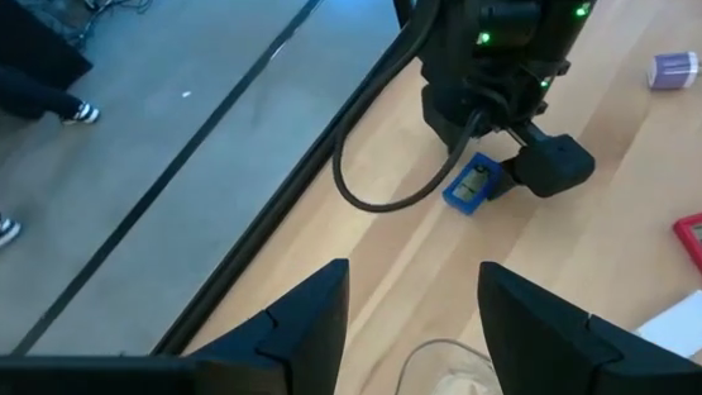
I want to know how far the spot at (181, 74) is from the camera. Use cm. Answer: Approx. 216.3 cm.
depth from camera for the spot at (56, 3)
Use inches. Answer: Approx. 109.0 in.
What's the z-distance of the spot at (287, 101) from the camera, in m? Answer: Approx. 1.825 m.
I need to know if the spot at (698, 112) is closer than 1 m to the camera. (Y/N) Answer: Y.
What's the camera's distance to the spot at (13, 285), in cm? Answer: Approx. 183.7 cm.
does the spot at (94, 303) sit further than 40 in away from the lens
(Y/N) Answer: Y.
